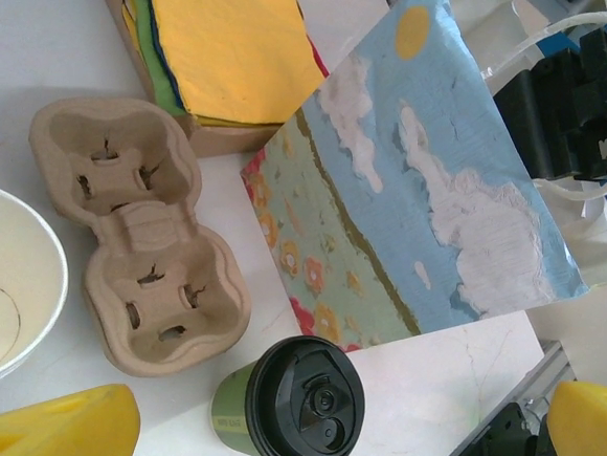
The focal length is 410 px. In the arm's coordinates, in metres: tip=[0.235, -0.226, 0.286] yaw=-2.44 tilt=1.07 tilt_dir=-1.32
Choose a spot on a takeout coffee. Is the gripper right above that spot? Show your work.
Takeout coffee: pixel (298, 407)
Spot straight below the gripper: (106, 440)
Gap right in the image ≈ 0.083 m
Gap up in the image ≈ 0.016 m
Image right, in the arm's axes = (cos(yaw), sin(yaw)) = (cos(-2.44), sin(-2.44)) = (-0.764, -0.645)
Image up, in the arm's axes = (-sin(yaw), cos(yaw)) = (0.645, -0.764)
Move = gap right * image right + gap up * image up = 0.083 * (-0.764, -0.645) + 0.016 * (0.645, -0.764) = (-0.053, -0.066) m
Target = tip + move = (0.235, -0.226) + (-0.053, -0.066) = (0.182, -0.292) m
Length of the move = sqrt((-0.053)^2 + (-0.066)^2) = 0.085 m
Lined up (within 0.02 m)? 0.085 >= 0.02, so no
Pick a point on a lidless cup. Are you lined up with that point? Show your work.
Lidless cup: pixel (21, 277)
Spot straight below the gripper: (106, 440)
Gap right in the image ≈ -0.075 m
Gap up in the image ≈ 0.077 m
Image right, in the arm's axes = (cos(yaw), sin(yaw)) = (cos(-2.44), sin(-2.44)) = (-0.764, -0.645)
Image up, in the arm's axes = (-sin(yaw), cos(yaw)) = (0.645, -0.764)
Move = gap right * image right + gap up * image up = -0.075 * (-0.764, -0.645) + 0.077 * (0.645, -0.764) = (0.107, -0.010) m
Target = tip + move = (0.235, -0.226) + (0.107, -0.010) = (0.342, -0.236) m
Length of the move = sqrt(0.107^2 + (-0.010)^2) = 0.107 m
Lined up (within 0.02 m)? 0.107 >= 0.02, so no
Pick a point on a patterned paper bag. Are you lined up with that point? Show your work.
Patterned paper bag: pixel (419, 178)
Spot straight below the gripper: (106, 440)
Gap right in the image ≈ 0.115 m
Gap up in the image ≈ 0.150 m
Image right, in the arm's axes = (cos(yaw), sin(yaw)) = (cos(-2.44), sin(-2.44)) = (-0.764, -0.645)
Image up, in the arm's axes = (-sin(yaw), cos(yaw)) = (0.645, -0.764)
Move = gap right * image right + gap up * image up = 0.115 * (-0.764, -0.645) + 0.150 * (0.645, -0.764) = (0.009, -0.189) m
Target = tip + move = (0.235, -0.226) + (0.009, -0.189) = (0.244, -0.415) m
Length of the move = sqrt(0.009^2 + (-0.189)^2) = 0.189 m
Lined up (within 0.02 m)? 0.189 >= 0.02, so no
